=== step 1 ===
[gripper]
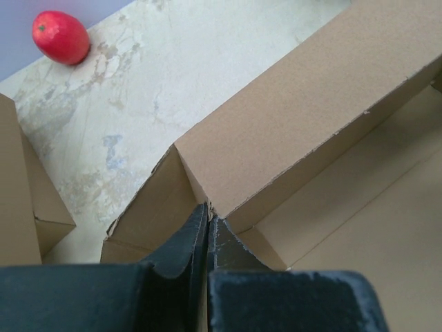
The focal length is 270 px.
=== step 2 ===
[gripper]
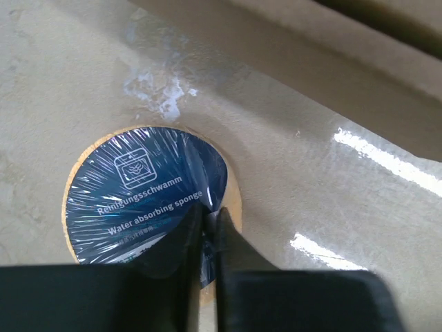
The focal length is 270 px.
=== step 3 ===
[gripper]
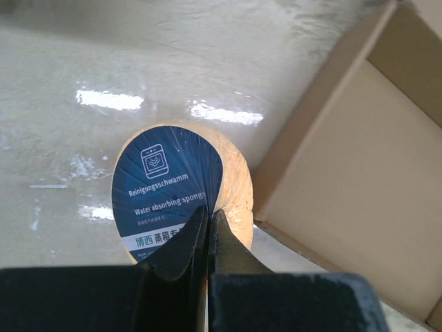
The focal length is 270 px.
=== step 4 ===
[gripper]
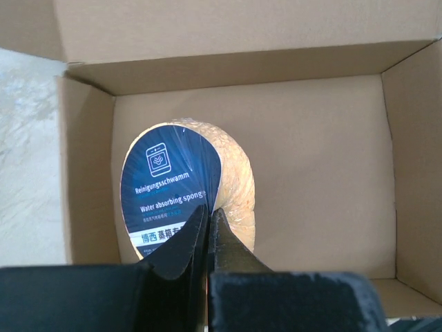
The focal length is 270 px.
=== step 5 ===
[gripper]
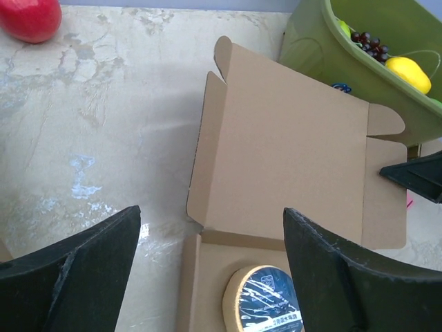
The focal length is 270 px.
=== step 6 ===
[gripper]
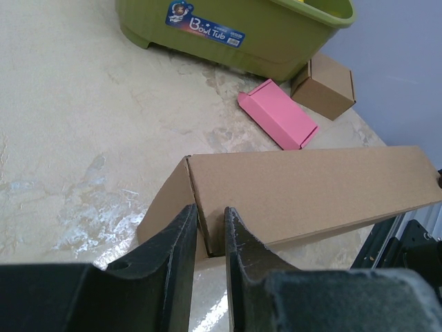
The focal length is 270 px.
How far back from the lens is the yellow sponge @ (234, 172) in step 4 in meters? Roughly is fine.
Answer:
approximately 0.15 m
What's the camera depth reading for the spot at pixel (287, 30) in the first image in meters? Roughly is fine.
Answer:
approximately 0.38 m
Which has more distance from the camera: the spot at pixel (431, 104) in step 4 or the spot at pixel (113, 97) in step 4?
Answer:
the spot at pixel (113, 97) in step 4
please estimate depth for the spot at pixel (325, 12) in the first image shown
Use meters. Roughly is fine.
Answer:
approximately 0.38 m
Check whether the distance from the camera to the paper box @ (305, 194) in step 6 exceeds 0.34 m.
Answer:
no
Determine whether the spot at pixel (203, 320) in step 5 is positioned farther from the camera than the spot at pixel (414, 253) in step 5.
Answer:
no
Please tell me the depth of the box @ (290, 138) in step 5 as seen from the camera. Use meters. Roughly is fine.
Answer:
approximately 0.37 m
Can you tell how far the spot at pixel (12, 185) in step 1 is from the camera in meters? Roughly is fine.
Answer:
approximately 0.29 m
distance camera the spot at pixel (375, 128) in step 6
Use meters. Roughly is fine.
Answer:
approximately 0.66 m
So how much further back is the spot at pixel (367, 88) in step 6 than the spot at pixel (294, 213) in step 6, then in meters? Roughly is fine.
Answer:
approximately 0.46 m
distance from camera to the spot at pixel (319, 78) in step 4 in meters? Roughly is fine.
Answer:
approximately 0.23 m
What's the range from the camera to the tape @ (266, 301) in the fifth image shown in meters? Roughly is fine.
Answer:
approximately 0.33 m
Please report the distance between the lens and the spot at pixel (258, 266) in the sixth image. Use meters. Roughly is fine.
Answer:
approximately 0.03 m
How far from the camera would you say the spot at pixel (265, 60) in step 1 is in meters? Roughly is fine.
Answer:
approximately 0.37 m
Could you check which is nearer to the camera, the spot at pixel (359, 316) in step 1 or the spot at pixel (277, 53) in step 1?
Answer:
the spot at pixel (359, 316) in step 1
